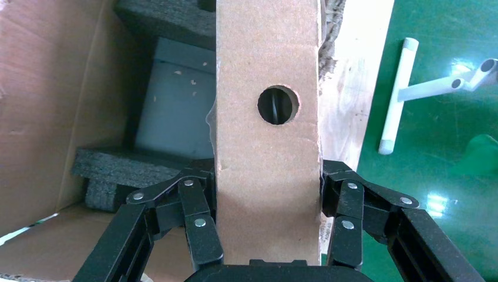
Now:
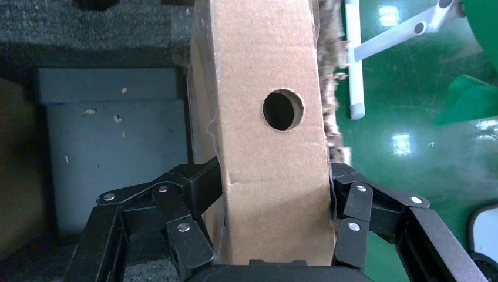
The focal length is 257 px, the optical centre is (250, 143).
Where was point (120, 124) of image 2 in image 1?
[194, 86]
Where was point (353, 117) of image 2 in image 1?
[380, 151]
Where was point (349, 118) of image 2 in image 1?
[376, 151]
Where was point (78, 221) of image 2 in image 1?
[148, 141]
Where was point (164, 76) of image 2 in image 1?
hidden
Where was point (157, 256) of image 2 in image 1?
hidden
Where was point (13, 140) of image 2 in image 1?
[130, 76]
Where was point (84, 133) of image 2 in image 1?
[170, 85]
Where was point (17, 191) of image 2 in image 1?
[122, 108]
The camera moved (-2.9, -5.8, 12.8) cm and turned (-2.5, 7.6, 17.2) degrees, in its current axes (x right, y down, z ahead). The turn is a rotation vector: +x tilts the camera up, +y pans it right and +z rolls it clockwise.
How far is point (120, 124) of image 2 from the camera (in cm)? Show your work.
In image 1: (194, 86)
Lens distortion: small
Corrected for the turn = (194, 86) rotated by (2.5, -7.6, -17.2) degrees = (140, 97)
Shift in y = 97 - 124 = -27 px
Pixels from centre = 97 - 143 = -46 px
Depth = (focal length * move down - pixels from centre * move ahead) / shift = (257 * (-5.8) - (-46) * 12.8) / (-27) = (-1490.6 - (-588.8)) / (-27) = -901.8 / (-27) = 33.4 cm
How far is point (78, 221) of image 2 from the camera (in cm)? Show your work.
In image 1: (148, 141)
Lens distortion: small
Corrected for the turn = (148, 141) rotated by (2.5, -7.6, -17.2) degrees = (109, 167)
Shift in y = 167 - 221 = -54 px
Pixels from centre = 167 - 143 = 24 px
Depth = (focal length * move down - pixels from centre * move ahead) / shift = (257 * (-5.8) - 24 * 12.8) / (-54) = (-1490.6 - 307.2) / (-54) = -1797.8 / (-54) = 33.3 cm
